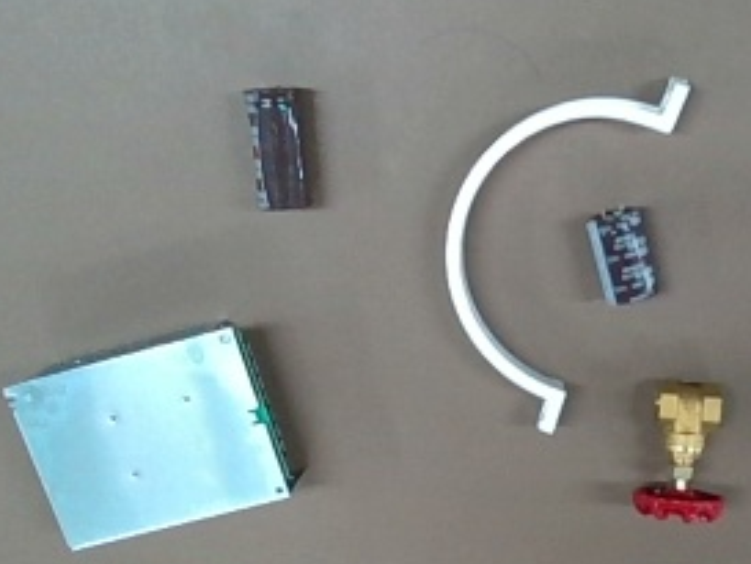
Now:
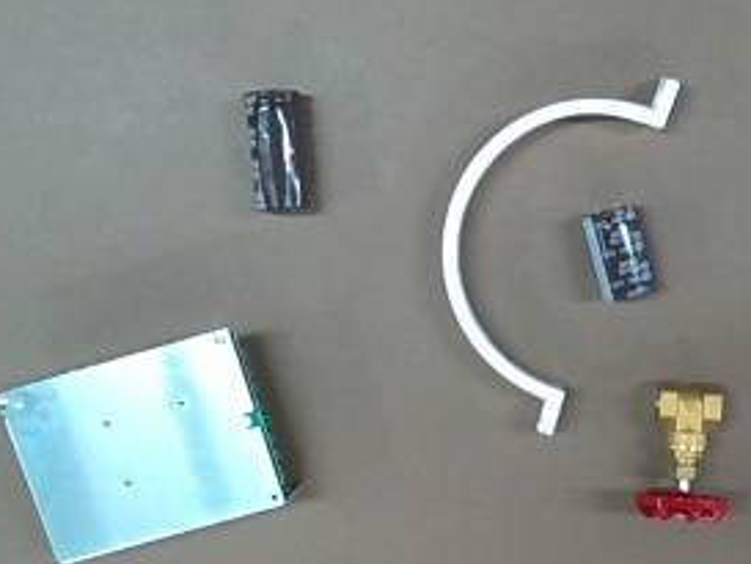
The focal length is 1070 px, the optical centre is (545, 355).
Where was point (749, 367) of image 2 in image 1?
[749, 367]
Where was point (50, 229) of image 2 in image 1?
[54, 220]
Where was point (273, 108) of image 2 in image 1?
[276, 106]
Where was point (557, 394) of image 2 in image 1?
[557, 394]
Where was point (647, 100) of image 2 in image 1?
[656, 101]
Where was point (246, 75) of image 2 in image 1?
[248, 67]
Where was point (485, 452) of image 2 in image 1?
[487, 444]
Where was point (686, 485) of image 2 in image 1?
[683, 484]
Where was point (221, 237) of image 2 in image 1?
[224, 231]
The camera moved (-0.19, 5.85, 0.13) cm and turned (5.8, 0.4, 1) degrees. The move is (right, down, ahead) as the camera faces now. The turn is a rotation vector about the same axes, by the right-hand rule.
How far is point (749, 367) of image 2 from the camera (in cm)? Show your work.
In image 1: (749, 367)
Lens distortion: small
Without the rotation = (749, 367) rotated by (-5.8, -0.4, -1) degrees = (744, 472)
Parallax in y = 472 - 367 = 105 px
Pixels from centre = 472 - 355 = 117 px
Depth = (focal length × move down - pixels from centre × move ahead) / parallax = (1070 × 5.85 - 117 × 0.13) / 105 = (6259.5 - 15.21) / 105 = 6244.29 / 105 = 59.5 cm
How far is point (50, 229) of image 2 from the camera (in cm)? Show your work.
In image 1: (54, 220)
Lens distortion: small
Without the rotation = (54, 220) rotated by (-5.8, -0.4, -1) degrees = (47, 337)
Parallax in y = 337 - 229 = 108 px
Pixels from centre = 337 - 355 = -18 px
Depth = (focal length × move down - pixels from centre × move ahead) / parallax = (1070 × 5.85 - (-18) × 0.13) / 108 = (6259.5 - (-2.34)) / 108 = 6261.84 / 108 = 58.0 cm
